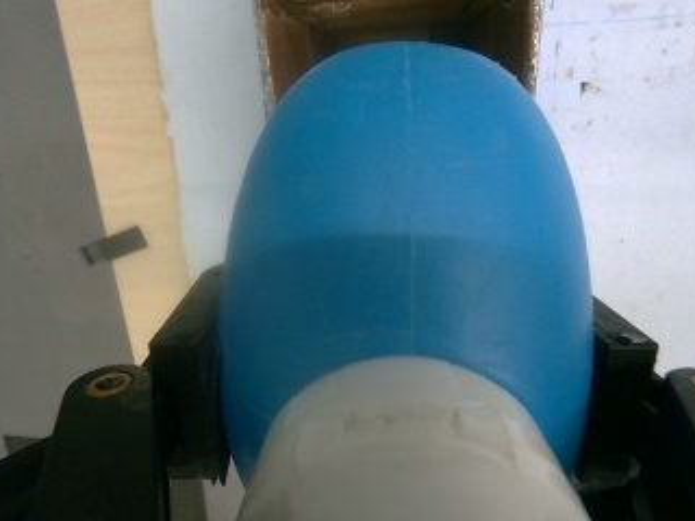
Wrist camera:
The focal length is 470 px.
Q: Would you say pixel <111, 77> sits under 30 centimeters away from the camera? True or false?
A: False
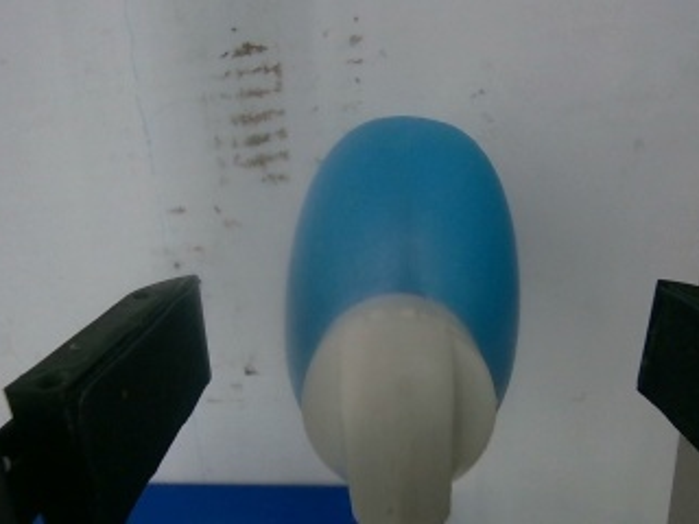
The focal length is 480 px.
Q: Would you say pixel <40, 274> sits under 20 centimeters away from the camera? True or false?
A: False
